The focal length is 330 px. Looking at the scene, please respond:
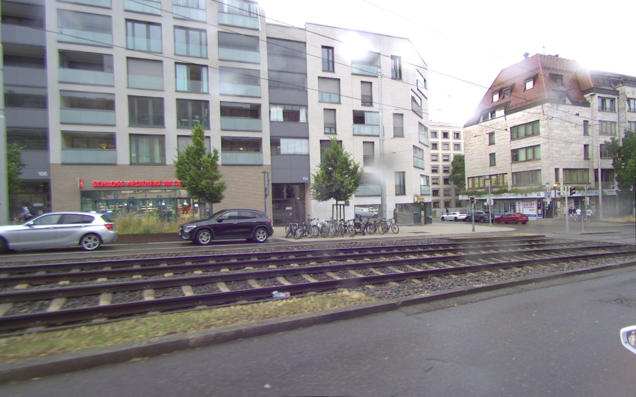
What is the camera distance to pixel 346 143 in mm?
31441

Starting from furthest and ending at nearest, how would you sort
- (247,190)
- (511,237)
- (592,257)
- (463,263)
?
(247,190) → (511,237) → (592,257) → (463,263)

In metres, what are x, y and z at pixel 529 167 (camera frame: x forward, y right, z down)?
(44.31, 28.43, -4.31)

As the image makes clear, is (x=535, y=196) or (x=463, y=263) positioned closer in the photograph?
(x=463, y=263)

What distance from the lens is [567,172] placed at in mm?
43852

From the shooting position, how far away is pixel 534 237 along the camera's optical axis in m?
18.2

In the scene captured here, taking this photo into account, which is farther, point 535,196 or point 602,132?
point 602,132

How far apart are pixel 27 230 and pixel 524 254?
698 inches

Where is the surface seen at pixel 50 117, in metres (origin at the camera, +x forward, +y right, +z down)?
(23.50, -19.44, -5.80)

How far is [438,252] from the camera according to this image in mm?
12053

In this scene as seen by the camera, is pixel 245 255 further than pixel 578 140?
No

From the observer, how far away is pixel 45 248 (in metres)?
12.3

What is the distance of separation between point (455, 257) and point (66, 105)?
2941 centimetres

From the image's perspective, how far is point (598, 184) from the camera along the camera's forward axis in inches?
1601

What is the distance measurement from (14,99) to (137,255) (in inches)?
1082

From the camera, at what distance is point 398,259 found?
9.37 meters

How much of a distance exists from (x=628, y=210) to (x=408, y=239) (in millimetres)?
43459

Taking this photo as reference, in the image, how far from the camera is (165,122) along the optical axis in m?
26.1

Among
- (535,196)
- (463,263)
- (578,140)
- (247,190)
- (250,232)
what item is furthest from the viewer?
(578,140)

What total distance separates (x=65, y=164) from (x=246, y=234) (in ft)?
57.3

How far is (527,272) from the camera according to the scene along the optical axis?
7010 mm

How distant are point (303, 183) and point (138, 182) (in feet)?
46.3

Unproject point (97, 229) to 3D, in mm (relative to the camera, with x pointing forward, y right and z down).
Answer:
(12558, -8600, 1039)
